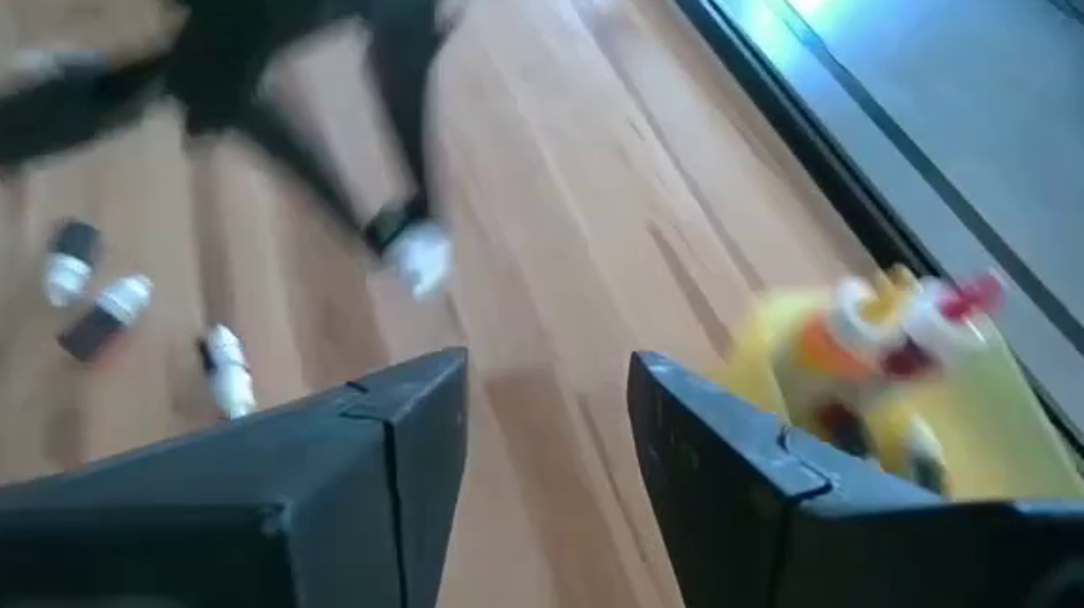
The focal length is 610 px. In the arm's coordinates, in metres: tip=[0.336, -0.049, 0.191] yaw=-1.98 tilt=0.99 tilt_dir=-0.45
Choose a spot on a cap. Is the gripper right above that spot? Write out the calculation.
Cap: at (422, 263)
Spot straight below the gripper: (493, 579)
Offset right in the picture ≈ -0.035 m
Offset up in the picture ≈ 0.087 m
Picture right, in the arm's axes = (cos(yaw), sin(yaw)) = (cos(-1.98), sin(-1.98)) = (-0.398, -0.917)
Picture up, in the arm's axes = (-sin(yaw), cos(yaw)) = (0.917, -0.398)
Move = offset right × picture right + offset up × picture up = -0.035 × (-0.398, -0.917) + 0.087 × (0.917, -0.398) = (0.094, -0.003) m
Goal = tip + move = (0.336, -0.049) + (0.094, -0.003) = (0.430, -0.052) m
Distance to move = √(0.094² + (-0.003)²) = 0.094 m
Lined up (within 0.02 m)? 0.094 ≥ 0.02, so no
